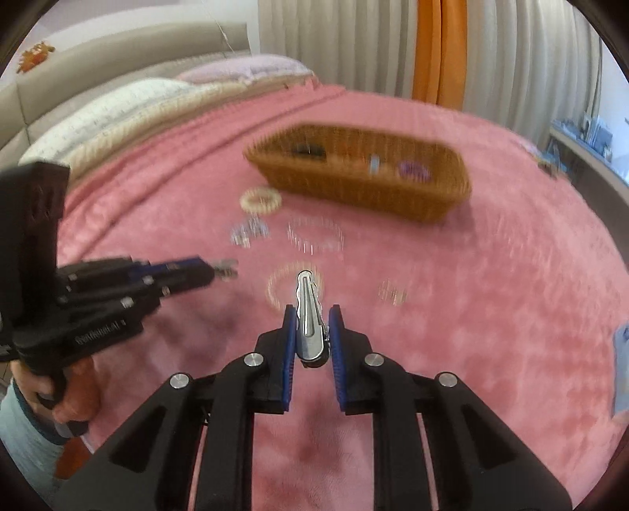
[request] Which one's further back, pixel x=308, y=108 or pixel x=373, y=289? Answer in a sentence.
[reply] Pixel x=308, y=108 is the more distant one.
[request] Can you estimate how far pixel x=231, y=142 is from pixel x=207, y=107 (mm)? Answer in a sentence.
[reply] It comes to 290 mm.
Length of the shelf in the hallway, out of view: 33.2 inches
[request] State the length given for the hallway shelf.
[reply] 33.2 inches
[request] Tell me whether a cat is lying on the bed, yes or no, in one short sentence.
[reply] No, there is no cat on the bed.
[request] From where this photo was taken, how far away is the silver metal hair clip at x=309, y=314 (mm)? Tell me briefly.
[reply] Maybe 118 mm.
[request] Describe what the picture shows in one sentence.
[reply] A black gripper holds a shiny silver clip over a bed with a pink cover, where a wicker basket and some small accessories lie, while a second hand-held gripper reaches in from the left.
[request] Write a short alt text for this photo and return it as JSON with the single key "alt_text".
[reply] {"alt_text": "A gripper holding a silver clip above a pink bed with a wicker basket and small accessories"}
